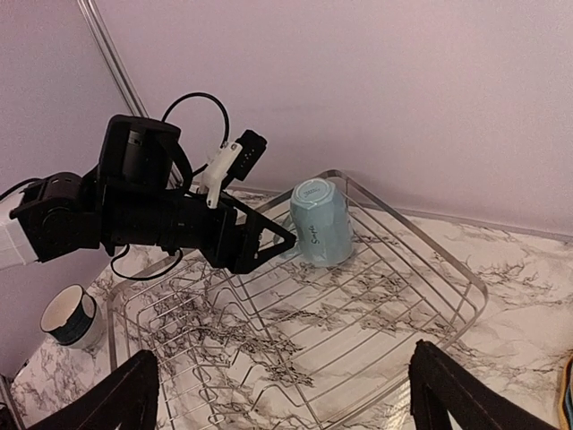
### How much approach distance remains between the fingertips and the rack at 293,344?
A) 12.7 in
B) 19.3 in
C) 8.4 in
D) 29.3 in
C) 8.4 in

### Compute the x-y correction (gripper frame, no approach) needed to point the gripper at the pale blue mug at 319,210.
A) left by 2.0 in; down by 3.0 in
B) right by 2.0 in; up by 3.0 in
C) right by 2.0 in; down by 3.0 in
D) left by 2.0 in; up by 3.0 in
C) right by 2.0 in; down by 3.0 in

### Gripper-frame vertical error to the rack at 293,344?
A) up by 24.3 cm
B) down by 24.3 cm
B) down by 24.3 cm

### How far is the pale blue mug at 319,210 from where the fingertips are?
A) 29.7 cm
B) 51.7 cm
A) 29.7 cm

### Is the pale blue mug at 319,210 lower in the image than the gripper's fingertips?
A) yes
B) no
B) no

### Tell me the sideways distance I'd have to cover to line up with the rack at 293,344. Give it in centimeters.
right by 1.9 cm

